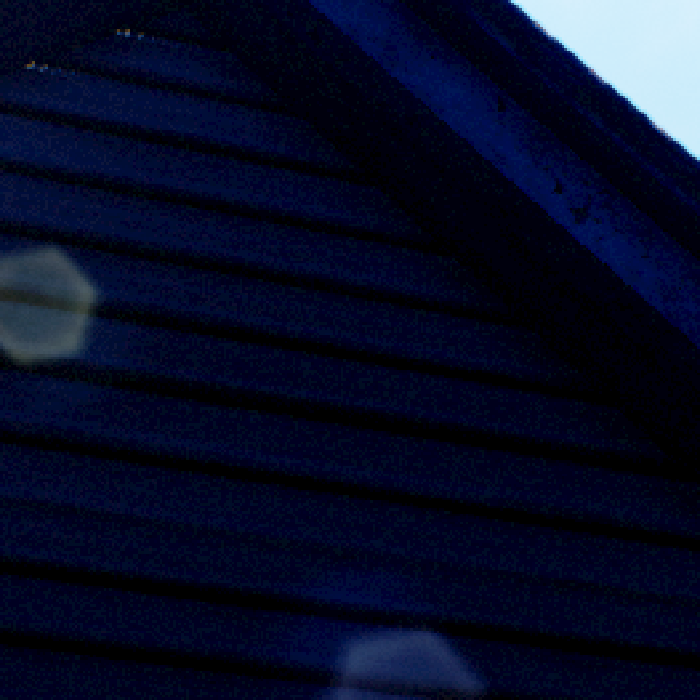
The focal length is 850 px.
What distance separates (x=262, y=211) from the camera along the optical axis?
8.41ft

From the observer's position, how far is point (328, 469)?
7.36 ft

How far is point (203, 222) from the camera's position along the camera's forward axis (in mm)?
2481

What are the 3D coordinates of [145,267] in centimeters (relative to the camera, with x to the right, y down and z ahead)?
(-57, -22, 235)

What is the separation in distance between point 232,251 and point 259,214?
159 millimetres

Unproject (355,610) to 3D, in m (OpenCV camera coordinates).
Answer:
(0.01, 0.65, 2.09)

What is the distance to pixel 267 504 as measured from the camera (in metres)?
2.14

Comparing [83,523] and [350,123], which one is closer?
[83,523]

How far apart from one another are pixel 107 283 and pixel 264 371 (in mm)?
490

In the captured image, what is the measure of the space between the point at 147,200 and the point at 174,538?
100 cm

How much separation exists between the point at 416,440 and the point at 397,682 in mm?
653

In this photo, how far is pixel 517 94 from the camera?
2.28 meters

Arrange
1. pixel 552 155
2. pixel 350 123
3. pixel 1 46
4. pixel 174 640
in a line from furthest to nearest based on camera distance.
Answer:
pixel 350 123 > pixel 1 46 > pixel 552 155 > pixel 174 640

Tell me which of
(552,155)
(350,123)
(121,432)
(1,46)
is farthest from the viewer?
(350,123)

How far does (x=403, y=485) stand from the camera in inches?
90.3

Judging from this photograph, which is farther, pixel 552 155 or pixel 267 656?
pixel 552 155

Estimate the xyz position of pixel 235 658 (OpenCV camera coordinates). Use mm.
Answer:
(-271, 735, 1933)

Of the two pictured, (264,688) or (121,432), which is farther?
(121,432)

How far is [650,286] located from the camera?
7.05 ft

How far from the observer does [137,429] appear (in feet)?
6.96

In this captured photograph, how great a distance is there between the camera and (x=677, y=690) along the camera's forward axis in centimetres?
227

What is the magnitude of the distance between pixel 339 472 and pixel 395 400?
0.92 ft

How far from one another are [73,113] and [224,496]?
1.24 meters
